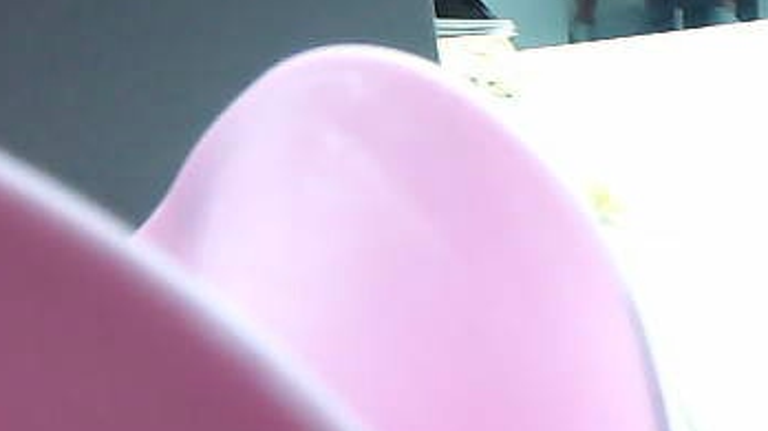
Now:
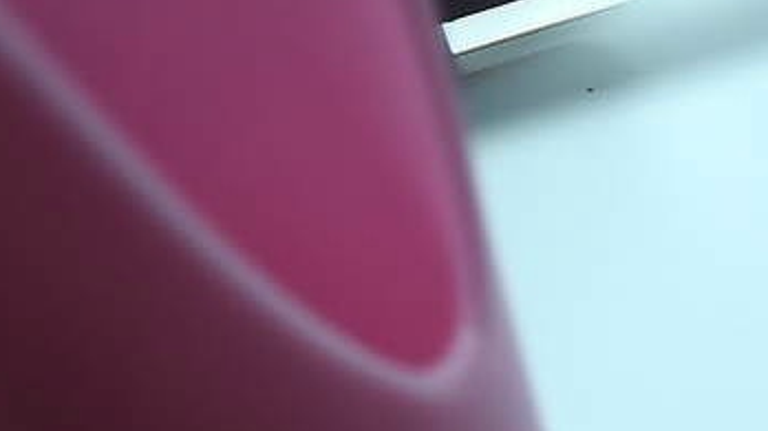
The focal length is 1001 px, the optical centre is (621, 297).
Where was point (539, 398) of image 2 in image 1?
out of view
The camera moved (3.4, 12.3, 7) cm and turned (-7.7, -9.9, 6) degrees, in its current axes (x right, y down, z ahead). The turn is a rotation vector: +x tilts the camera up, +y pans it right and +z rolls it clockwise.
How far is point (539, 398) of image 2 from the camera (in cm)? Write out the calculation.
Match in image 1: out of view, so can't triangulate
Depth: about 29.2 cm
